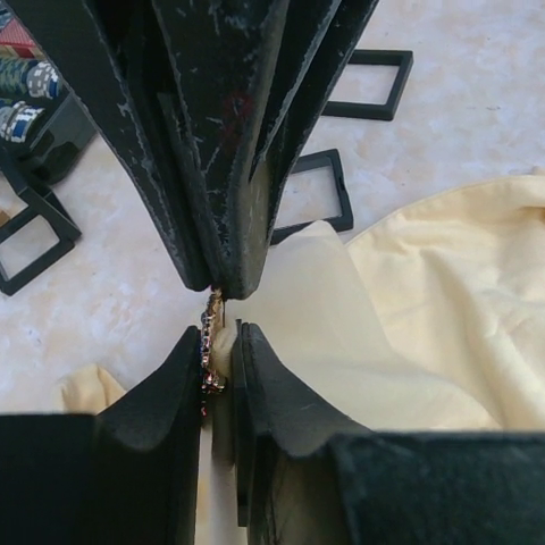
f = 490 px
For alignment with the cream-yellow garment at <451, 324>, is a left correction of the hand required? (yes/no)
No.
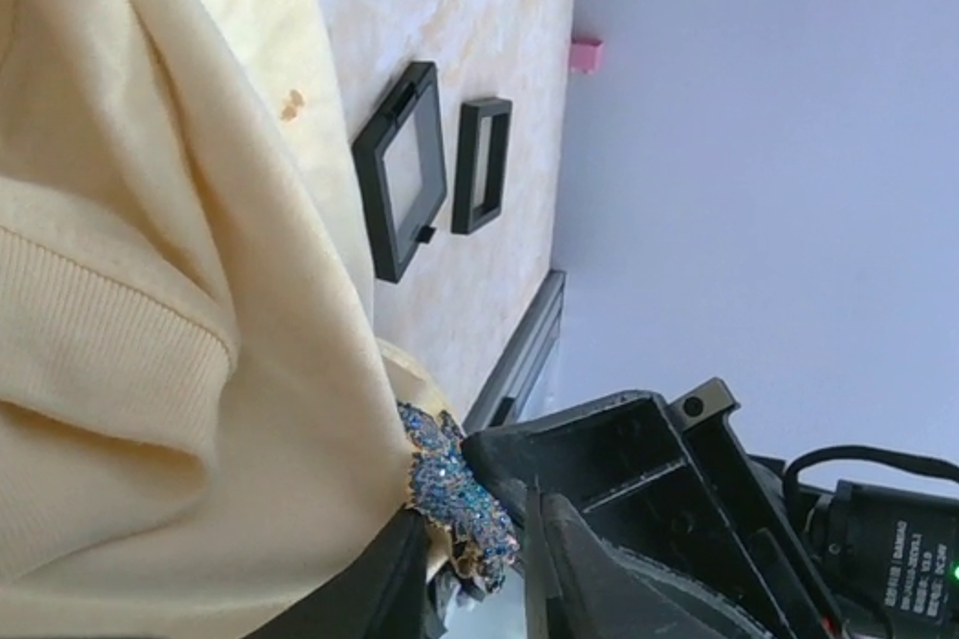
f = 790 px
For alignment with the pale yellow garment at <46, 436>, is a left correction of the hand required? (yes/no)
Yes.
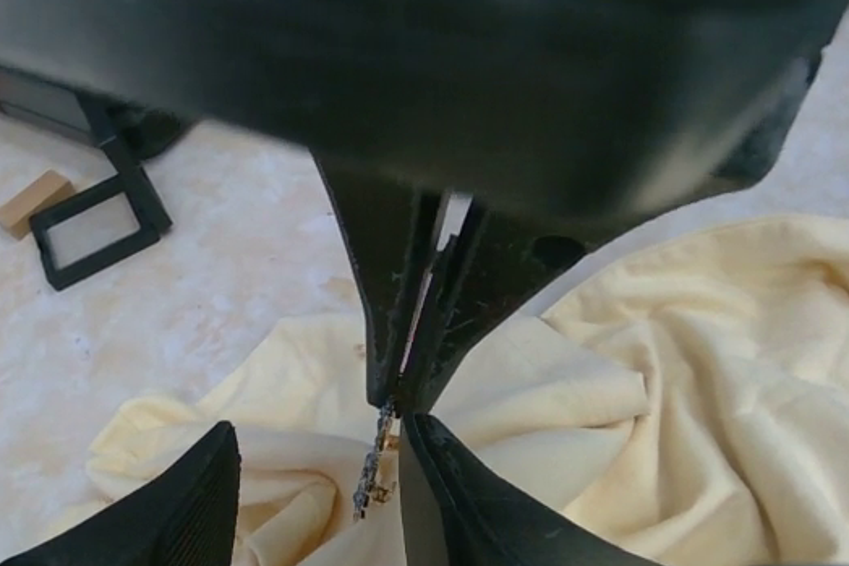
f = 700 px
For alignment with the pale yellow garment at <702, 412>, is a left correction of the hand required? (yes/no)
No.
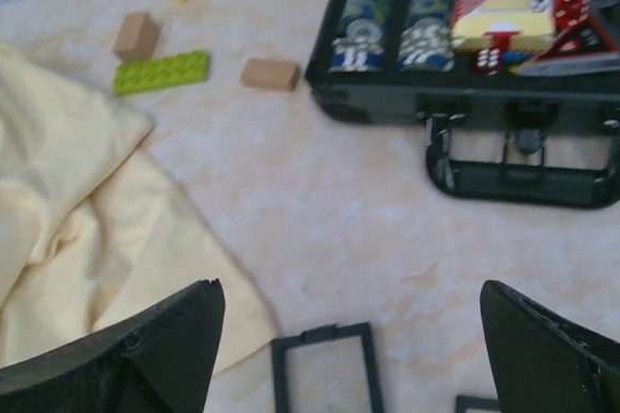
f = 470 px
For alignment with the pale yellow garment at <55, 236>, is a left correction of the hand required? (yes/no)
Yes.
